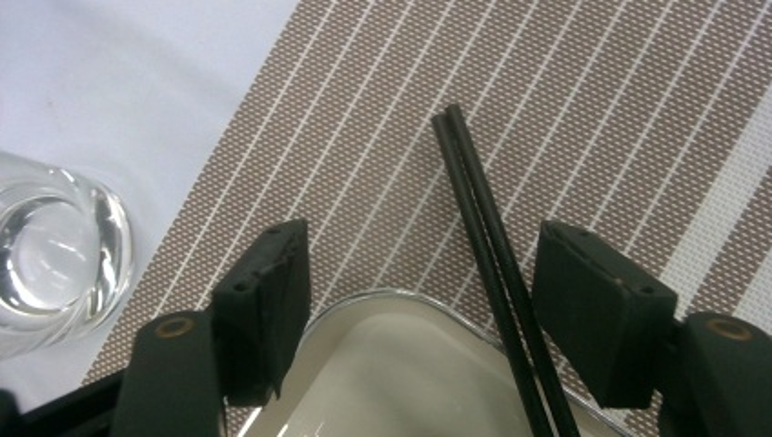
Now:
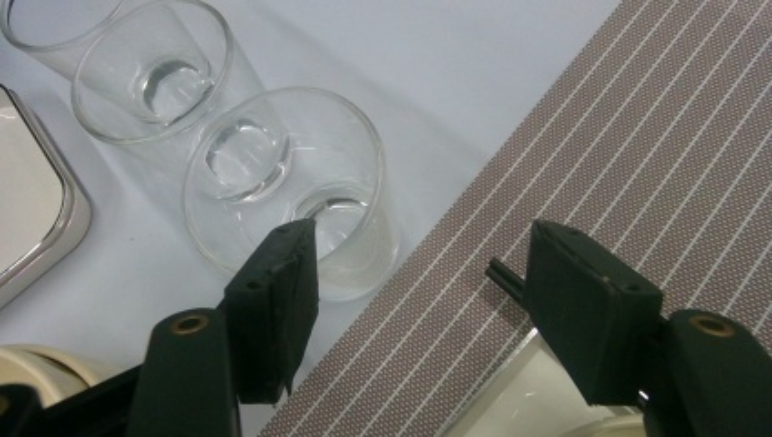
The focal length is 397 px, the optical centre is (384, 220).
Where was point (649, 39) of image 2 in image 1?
out of view
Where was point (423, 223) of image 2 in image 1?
[162, 210]
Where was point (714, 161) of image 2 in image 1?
[554, 48]
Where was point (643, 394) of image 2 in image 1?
on the gripper
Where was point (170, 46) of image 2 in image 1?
out of view
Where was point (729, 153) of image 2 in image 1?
[574, 33]
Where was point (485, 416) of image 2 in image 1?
out of view
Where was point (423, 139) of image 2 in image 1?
[149, 81]
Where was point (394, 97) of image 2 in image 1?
[101, 19]
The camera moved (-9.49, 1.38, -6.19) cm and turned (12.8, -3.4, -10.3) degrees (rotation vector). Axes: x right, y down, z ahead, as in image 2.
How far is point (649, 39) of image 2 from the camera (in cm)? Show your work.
Match in image 1: out of view, so can't triangulate
Estimated depth ≈ 22.4 cm
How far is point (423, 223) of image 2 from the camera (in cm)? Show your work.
Match in image 1: (162, 210)
Lens distortion: small
Corrected for the turn = (162, 210) rotated by (-12.8, 3.4, 10.3) degrees = (188, 261)
Disparity in x = 188 - 423 = -235 px
Pixels from centre = 188 - 384 = -196 px
Depth = (focal length · move right - pixels from centre · move ahead) / disparity = (397 · (-9.49) - (-196) · (-6.19)) / (-235) = (-3767.53 - 1213.24) / (-235) = -4980.77 / (-235) = 21.2 cm
